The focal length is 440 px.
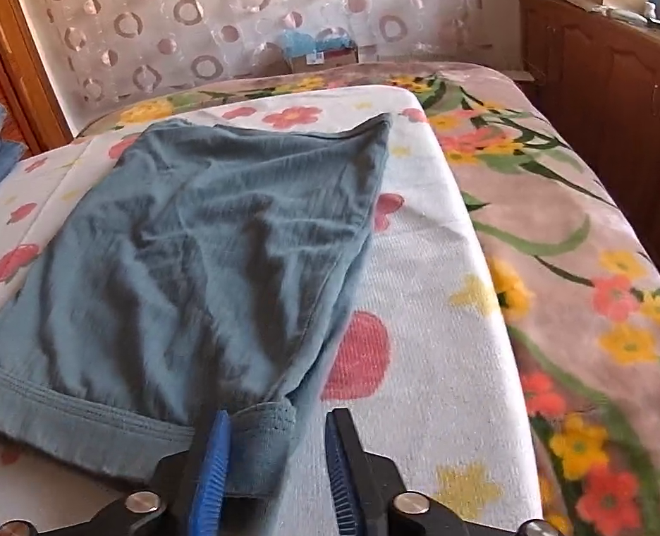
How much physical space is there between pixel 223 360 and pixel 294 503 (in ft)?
0.221

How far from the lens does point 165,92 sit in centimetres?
206.7

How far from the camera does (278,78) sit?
1.407 metres

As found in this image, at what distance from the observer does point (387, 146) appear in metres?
0.341

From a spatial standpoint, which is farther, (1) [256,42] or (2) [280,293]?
(1) [256,42]

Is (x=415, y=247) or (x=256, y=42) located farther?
(x=256, y=42)

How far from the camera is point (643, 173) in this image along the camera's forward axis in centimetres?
115.1

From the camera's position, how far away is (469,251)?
241mm

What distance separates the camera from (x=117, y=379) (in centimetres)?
17.9

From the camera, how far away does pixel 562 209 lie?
68.9 cm

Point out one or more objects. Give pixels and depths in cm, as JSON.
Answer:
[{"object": "flowered blanket", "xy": [597, 281], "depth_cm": 54.5}]

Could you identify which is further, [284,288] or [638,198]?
[638,198]

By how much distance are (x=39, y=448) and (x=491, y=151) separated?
36.23 inches

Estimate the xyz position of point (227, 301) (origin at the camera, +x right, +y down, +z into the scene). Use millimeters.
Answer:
(-50, 16, 210)

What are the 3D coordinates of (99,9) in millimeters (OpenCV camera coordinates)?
(-1098, -1357, 1733)

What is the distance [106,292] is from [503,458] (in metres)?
0.212

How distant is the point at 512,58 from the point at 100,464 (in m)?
2.327

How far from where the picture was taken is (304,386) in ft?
0.568
